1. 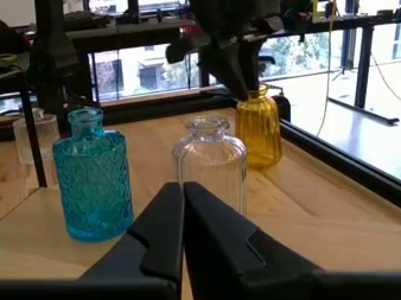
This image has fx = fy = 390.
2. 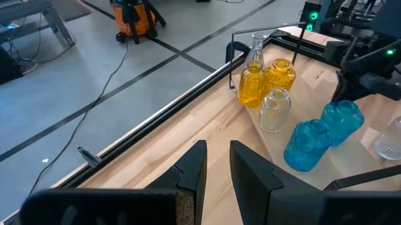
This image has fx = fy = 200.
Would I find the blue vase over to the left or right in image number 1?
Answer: left
